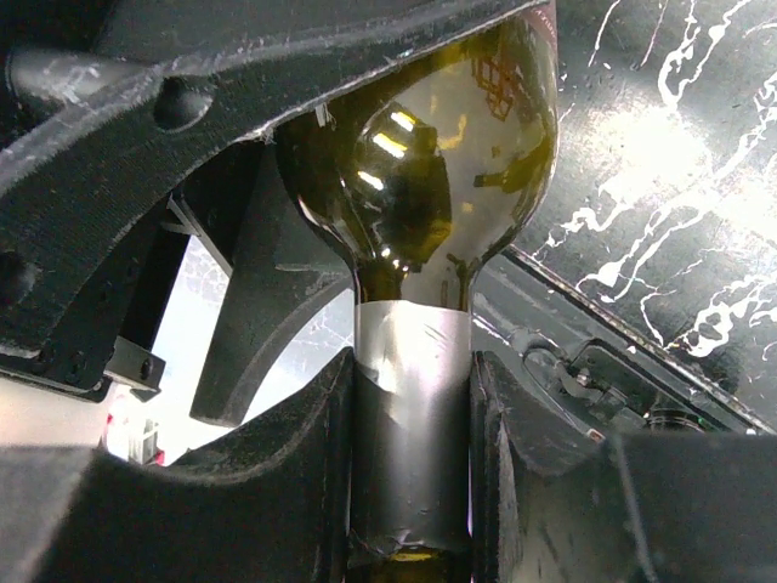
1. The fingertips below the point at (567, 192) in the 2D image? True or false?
true
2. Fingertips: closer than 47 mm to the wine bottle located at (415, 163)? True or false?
false
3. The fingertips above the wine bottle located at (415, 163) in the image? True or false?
false
